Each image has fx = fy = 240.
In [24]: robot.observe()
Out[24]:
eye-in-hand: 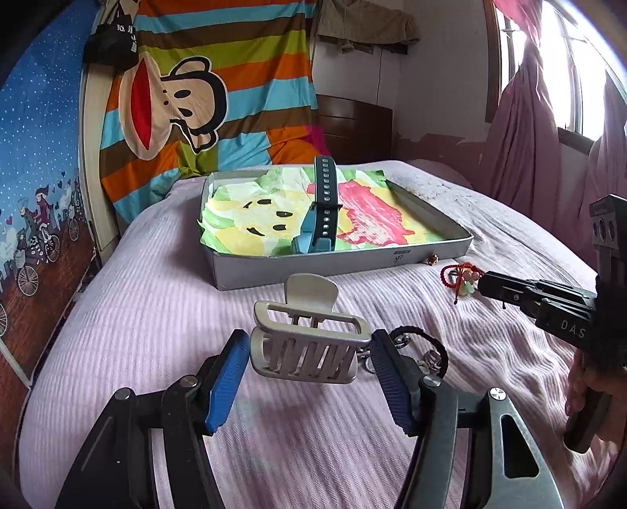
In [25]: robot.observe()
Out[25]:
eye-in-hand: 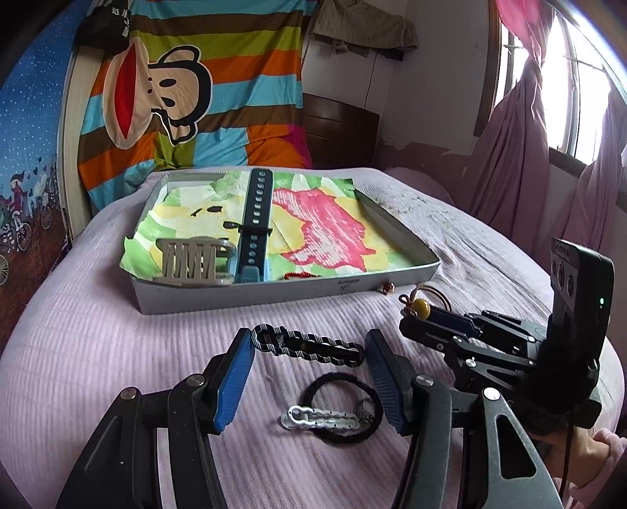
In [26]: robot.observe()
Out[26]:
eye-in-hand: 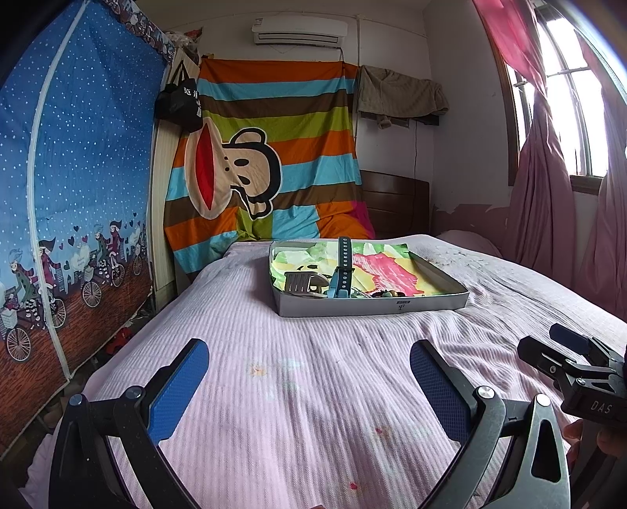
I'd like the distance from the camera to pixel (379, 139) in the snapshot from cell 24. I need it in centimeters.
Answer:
157.0
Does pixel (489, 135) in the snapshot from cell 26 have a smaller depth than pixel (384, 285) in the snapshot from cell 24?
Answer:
No
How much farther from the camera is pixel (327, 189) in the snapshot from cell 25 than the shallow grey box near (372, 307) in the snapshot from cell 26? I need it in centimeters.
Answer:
8.4
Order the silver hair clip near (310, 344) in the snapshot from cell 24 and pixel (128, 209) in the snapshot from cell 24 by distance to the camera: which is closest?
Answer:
silver hair clip near (310, 344) in the snapshot from cell 24
